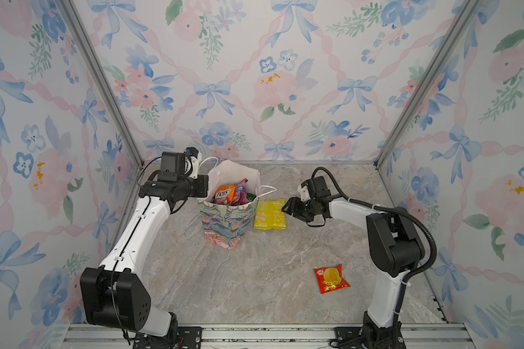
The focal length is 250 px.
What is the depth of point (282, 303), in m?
0.822
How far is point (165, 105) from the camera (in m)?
1.029
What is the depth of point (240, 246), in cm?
95.6
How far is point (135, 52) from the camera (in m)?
0.874
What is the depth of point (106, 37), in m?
0.831
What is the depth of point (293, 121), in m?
1.098
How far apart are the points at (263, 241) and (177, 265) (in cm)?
32.9
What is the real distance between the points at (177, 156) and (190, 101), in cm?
48.0
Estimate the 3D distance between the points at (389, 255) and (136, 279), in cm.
49.8
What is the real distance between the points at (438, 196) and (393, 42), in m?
0.557
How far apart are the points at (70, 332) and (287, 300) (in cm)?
68.4
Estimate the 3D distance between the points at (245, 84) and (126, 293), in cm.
82.2
